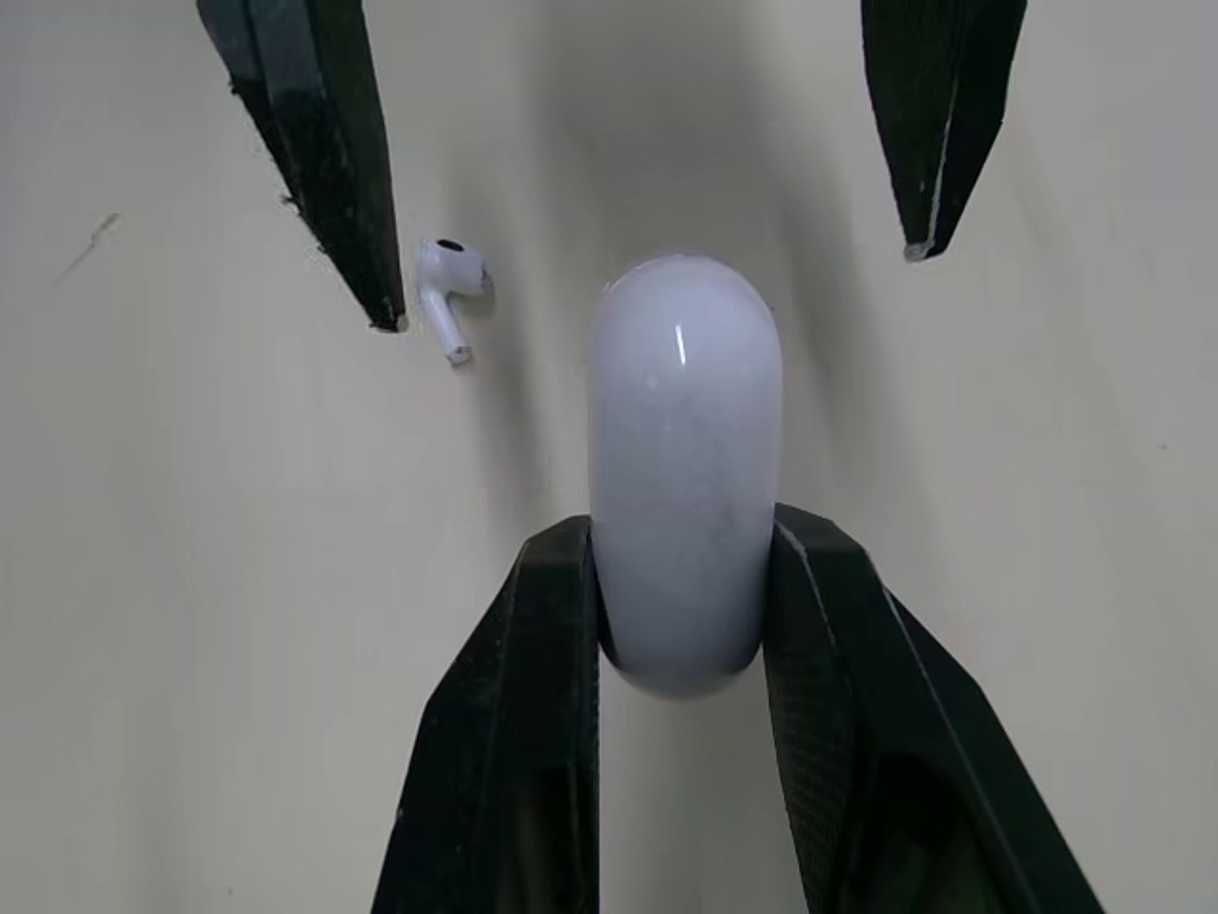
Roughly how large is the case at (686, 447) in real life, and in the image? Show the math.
Real size ≈ 4.9 cm
Endpoints: (686, 254), (686, 697)
Apparent size = 697 - 254 = 443 px
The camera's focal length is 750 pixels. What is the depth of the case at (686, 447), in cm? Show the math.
Distance from the camera = focal length · real size / apparent size = 750 · 4.9 / 443 = 8.3 cm
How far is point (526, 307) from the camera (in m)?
0.19
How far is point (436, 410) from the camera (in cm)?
17.9
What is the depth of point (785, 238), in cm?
19.6
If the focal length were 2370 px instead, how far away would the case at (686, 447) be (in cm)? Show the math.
Distance from the camera = focal length · real size / apparent size = 2370 · 4.9 / 443 = 26.2 cm
